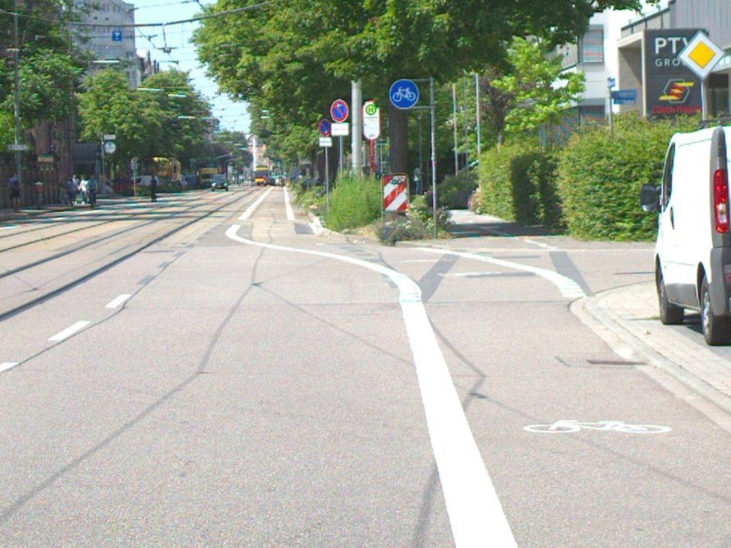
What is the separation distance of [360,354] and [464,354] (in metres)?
0.93

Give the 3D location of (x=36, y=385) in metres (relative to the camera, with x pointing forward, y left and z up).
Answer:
(18.99, 2.41, -0.81)

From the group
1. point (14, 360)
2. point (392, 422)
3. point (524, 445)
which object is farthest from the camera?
point (14, 360)

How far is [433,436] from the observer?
1577cm

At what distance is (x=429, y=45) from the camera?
52699mm

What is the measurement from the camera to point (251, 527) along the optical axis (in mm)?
11460

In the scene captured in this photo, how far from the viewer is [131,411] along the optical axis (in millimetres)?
17272

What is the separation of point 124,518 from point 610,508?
2.30 meters

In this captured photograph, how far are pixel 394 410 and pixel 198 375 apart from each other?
3062 millimetres

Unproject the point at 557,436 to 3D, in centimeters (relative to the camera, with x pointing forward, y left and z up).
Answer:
(1575, -116, -97)

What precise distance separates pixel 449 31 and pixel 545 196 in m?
13.0

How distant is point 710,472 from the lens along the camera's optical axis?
45.2 ft

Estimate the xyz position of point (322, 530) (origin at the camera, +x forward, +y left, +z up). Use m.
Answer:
(11.39, 0.19, -1.11)

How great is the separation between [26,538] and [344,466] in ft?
10.5

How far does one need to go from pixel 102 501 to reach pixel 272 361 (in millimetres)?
9340

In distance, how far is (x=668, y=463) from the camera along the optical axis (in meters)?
14.2

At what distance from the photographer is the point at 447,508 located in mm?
12197

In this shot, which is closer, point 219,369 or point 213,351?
point 219,369

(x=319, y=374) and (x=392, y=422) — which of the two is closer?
(x=392, y=422)

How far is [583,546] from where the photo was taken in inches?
434

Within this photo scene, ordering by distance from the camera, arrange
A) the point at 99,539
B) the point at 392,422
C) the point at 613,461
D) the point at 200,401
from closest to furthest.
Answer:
1. the point at 99,539
2. the point at 613,461
3. the point at 392,422
4. the point at 200,401

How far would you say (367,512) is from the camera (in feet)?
39.0

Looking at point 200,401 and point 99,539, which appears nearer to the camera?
point 99,539
